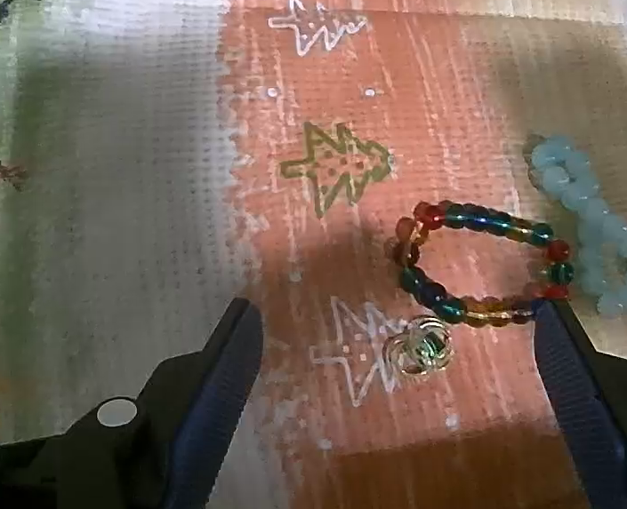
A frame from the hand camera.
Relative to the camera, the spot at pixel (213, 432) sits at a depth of 9 centimeters.
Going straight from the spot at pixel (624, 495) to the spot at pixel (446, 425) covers 12 centimeters.
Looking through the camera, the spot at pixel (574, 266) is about 20 centimeters away.
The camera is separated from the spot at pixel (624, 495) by 7 centimeters.
